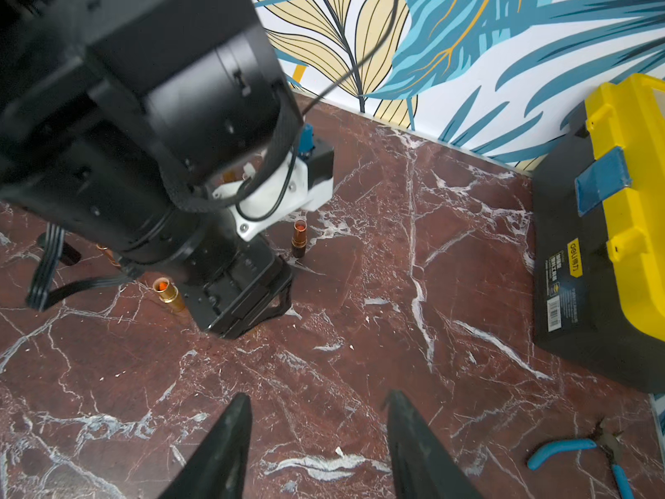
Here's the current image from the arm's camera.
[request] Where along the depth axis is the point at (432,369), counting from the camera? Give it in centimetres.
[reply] That's 35.3 cm.
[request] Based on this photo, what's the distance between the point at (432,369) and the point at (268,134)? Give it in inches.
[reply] approx 13.1 in
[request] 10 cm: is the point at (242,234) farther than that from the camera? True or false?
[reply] True
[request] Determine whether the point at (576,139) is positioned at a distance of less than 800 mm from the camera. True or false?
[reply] True
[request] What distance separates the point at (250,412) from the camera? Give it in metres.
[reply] Its depth is about 0.096 m.
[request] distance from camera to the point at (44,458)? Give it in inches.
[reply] About 10.0 in from the camera.
